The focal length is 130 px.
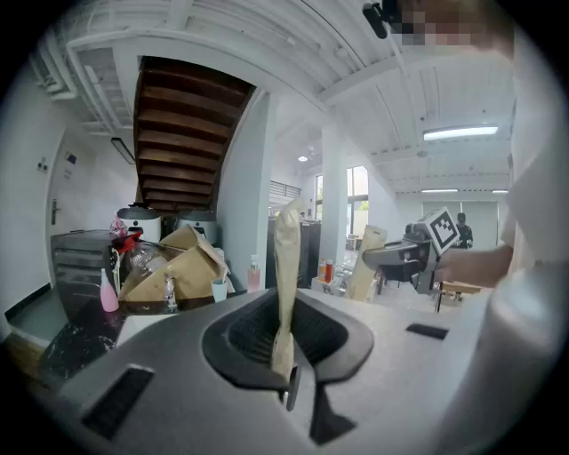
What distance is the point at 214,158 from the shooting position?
71.39 inches

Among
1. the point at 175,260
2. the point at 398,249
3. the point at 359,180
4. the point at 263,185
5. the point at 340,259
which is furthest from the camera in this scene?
the point at 359,180

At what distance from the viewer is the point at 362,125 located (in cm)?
173.7

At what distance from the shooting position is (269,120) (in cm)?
111.0

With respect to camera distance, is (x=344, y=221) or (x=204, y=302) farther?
(x=344, y=221)

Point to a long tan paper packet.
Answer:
(287, 267)

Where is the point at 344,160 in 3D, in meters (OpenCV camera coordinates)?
(0.765, -0.814, 1.505)

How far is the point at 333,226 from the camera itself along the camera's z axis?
1.48 meters

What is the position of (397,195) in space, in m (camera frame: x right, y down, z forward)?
(4.705, -1.237, 4.475)

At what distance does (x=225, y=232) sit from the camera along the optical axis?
194.2 centimetres

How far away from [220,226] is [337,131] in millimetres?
2298

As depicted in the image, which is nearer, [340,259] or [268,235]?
[268,235]

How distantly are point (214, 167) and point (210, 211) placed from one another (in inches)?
37.68

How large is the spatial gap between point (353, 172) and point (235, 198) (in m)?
5.01

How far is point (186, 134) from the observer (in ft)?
4.35

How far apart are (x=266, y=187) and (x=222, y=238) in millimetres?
1362

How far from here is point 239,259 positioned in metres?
1.39

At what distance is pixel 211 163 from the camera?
5.971 feet
